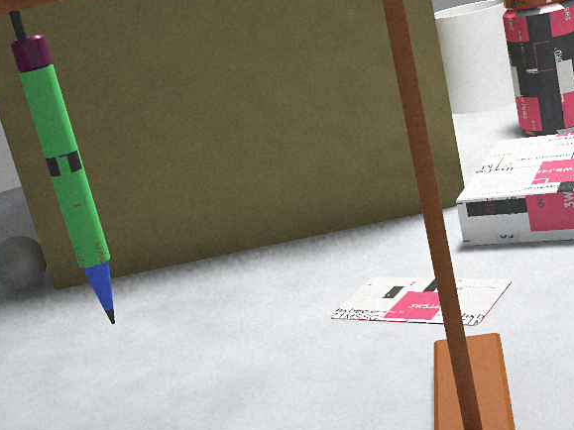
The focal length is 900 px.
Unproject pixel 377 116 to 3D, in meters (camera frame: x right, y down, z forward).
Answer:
(0.061, -0.067, 0.609)

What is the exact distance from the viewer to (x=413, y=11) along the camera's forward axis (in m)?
0.588

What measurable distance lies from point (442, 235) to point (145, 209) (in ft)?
1.155

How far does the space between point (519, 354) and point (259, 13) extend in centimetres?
29.3

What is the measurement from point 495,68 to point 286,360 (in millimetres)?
505

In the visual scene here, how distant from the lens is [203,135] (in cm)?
61.4

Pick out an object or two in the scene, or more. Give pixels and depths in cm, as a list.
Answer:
- mug (475,56): 86.4 cm
- marker (64,164): 32.8 cm
- ball (18,263): 64.6 cm
- card (419,300): 48.8 cm

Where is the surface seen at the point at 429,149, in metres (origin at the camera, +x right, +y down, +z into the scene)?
(0.048, -0.022, 0.305)

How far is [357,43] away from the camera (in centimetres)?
59.4

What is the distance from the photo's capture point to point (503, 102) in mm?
879

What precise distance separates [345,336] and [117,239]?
23.0cm

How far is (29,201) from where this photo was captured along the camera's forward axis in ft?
2.063

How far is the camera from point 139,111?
1.999 ft

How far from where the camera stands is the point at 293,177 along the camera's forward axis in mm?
622

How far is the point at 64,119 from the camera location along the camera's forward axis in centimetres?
32.7
